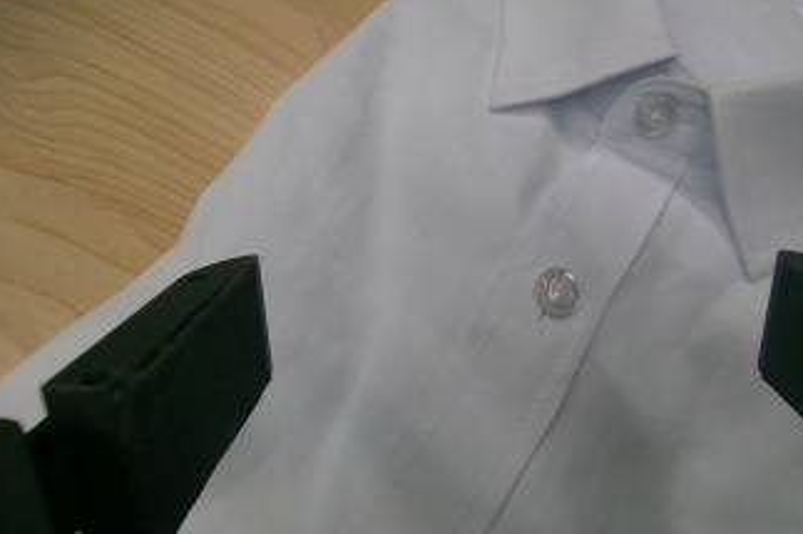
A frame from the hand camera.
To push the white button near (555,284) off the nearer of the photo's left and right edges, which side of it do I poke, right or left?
Left.

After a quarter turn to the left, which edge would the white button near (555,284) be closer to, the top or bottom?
Top.

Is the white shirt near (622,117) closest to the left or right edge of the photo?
Right.

